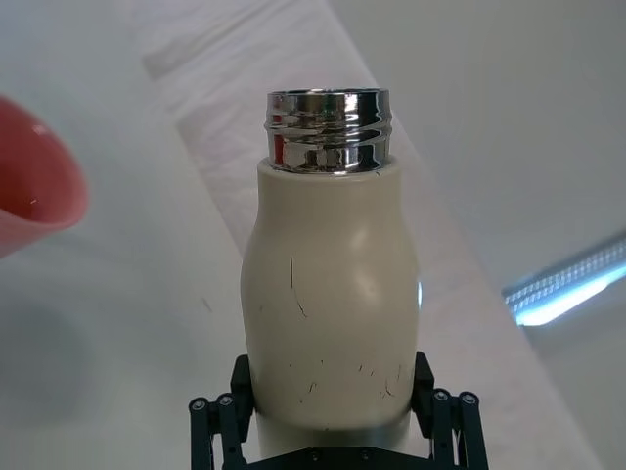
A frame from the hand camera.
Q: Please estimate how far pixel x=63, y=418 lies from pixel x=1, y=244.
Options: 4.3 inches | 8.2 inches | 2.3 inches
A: 4.3 inches
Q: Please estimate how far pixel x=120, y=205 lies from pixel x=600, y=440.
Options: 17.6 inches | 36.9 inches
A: 36.9 inches
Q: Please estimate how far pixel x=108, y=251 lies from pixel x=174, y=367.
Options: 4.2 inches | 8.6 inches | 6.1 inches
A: 4.2 inches
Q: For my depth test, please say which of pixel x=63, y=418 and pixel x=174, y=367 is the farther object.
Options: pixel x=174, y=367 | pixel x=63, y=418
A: pixel x=174, y=367
